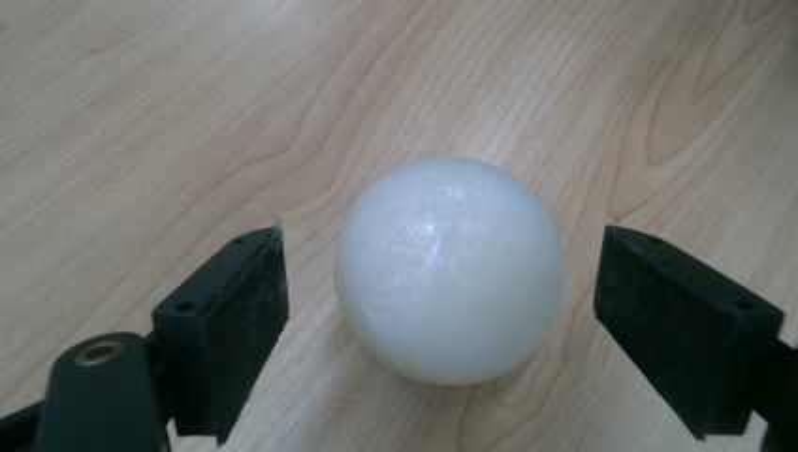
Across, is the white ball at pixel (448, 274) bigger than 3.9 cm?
Yes.

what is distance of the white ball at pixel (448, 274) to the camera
About 10.5 cm from the camera.

